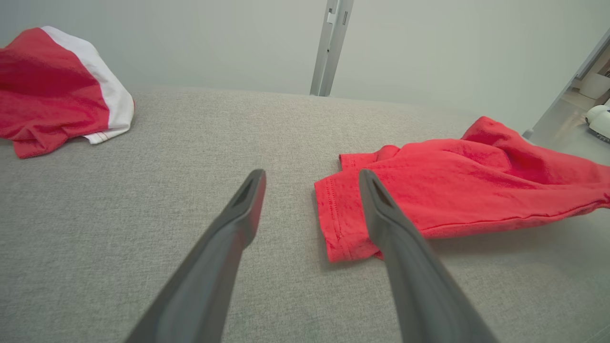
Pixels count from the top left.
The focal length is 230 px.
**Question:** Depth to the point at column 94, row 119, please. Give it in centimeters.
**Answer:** Approx. 24.7 cm

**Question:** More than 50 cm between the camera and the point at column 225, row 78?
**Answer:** Yes

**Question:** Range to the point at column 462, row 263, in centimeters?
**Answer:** Approx. 22.0 cm

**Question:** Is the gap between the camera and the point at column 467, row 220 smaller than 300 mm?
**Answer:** Yes

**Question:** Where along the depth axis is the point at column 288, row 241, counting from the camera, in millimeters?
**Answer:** Approx. 200 mm

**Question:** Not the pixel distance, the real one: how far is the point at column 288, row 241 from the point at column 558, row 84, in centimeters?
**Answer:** Approx. 128.2 cm

